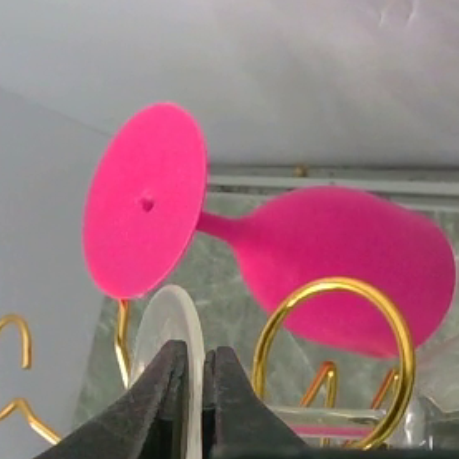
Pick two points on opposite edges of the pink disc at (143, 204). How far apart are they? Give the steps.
Real size ≈ 7.3 cm
Edges: (117, 296), (172, 105)
Size in pixels = √((172 - 117)² + (296 - 105)²) = 199 px
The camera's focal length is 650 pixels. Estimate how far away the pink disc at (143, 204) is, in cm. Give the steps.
Distance = focal length × real size / size in pixels = 650 × 7.3 / 199 = 23.8 cm
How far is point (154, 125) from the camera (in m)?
0.244
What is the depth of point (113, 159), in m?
0.260
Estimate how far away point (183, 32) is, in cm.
40.8
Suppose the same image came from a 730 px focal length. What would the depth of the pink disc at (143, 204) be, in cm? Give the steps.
Distance = focal length × real size / size in pixels = 730 × 7.3 / 199 = 26.8 cm
